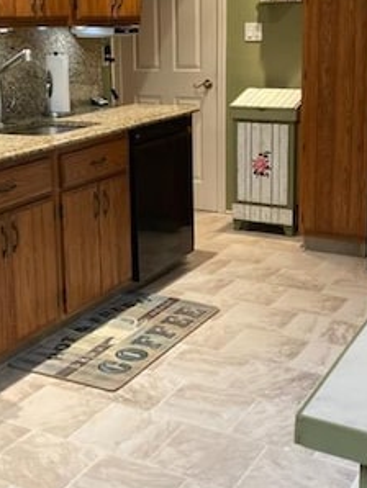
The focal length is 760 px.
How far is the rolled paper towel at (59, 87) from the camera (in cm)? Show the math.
Opposite edges: (56, 50), (59, 116)
True size ≈ 36.0 cm
Size in pixels = sqrt((59 - 56)^2 + (116 - 50)^2) = 66 px
Distance from the camera = focal length * true size / size in pixels = 760 * 36.0 / 66 = 414.5 cm
